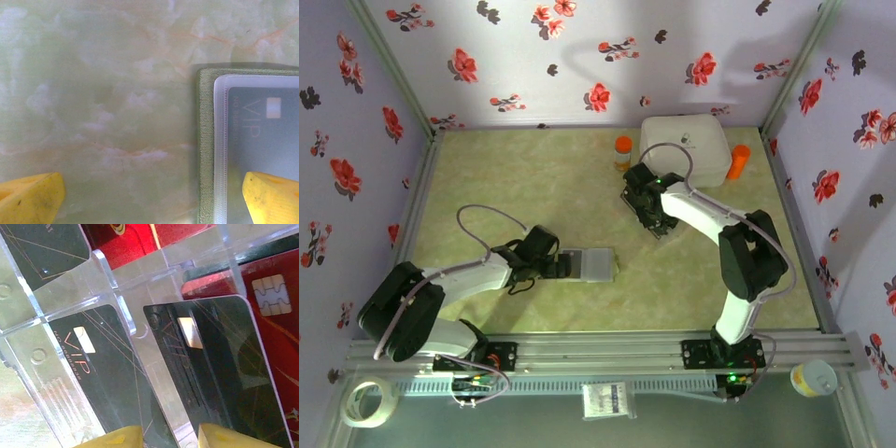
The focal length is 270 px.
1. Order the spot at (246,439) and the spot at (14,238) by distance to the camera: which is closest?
spot at (246,439)
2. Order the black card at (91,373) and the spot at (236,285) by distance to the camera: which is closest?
spot at (236,285)
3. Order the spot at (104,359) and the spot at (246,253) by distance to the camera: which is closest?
spot at (246,253)
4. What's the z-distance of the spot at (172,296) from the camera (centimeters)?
8.5
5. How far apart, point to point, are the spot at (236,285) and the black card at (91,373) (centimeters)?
6.7
